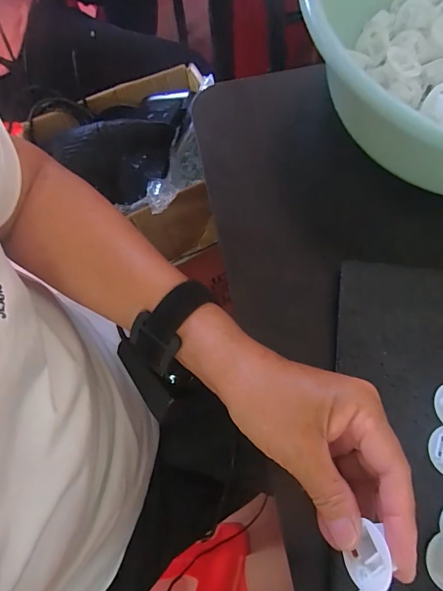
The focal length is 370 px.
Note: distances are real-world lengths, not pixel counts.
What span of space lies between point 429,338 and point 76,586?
33.9cm

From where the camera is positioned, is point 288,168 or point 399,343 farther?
point 288,168

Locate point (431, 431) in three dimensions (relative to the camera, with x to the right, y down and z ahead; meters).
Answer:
(0.140, 0.090, 0.237)

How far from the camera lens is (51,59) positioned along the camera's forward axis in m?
0.67

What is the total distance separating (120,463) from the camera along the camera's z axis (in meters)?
0.31

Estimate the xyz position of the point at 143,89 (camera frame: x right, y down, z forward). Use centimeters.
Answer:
(-11.8, -31.4, 59.7)

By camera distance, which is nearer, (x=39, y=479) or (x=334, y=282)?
(x=39, y=479)

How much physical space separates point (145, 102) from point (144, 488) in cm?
54.0

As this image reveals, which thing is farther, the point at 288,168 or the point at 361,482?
the point at 288,168

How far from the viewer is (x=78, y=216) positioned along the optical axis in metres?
0.27

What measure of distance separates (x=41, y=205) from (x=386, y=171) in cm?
26.3

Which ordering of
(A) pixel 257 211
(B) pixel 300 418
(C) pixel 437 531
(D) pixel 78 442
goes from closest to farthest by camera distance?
(B) pixel 300 418, (C) pixel 437 531, (D) pixel 78 442, (A) pixel 257 211

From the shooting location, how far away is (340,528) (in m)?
0.18

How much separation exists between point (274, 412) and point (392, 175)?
223 millimetres

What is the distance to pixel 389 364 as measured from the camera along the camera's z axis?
0.834ft

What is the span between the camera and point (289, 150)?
325 mm

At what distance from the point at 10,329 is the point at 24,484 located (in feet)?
0.30

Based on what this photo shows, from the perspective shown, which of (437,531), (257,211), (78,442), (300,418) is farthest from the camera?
(257,211)

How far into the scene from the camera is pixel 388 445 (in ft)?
0.60

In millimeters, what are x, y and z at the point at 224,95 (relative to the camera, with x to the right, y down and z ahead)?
(3, -179, 348)

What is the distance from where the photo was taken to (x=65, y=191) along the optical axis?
273 millimetres

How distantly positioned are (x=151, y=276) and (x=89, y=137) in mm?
386

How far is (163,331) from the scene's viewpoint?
234mm
